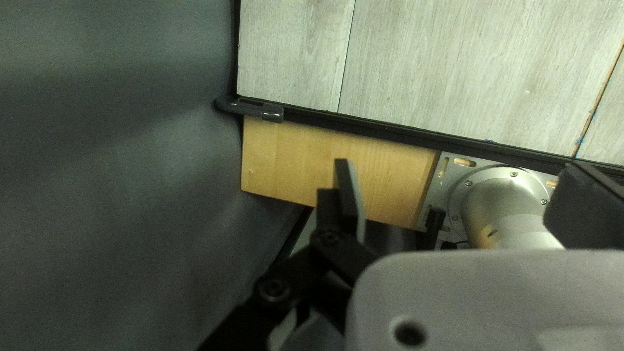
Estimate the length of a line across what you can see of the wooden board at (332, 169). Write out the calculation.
True size ≈ 28.9 cm
Edge pixels: (243, 150), (425, 190)
Apparent size = √((425 - 243)² + (190 - 150)²) = 186 px
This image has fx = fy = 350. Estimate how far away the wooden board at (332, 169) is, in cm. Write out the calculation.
Distance = focal length · true size / apparent size = 350 · 28.9 / 186 = 54.4 cm
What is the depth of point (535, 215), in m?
0.350
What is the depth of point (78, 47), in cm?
30.0
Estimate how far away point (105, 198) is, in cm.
35.0
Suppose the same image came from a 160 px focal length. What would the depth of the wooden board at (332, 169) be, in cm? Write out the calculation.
Distance = focal length · true size / apparent size = 160 · 28.9 / 186 = 24.9 cm
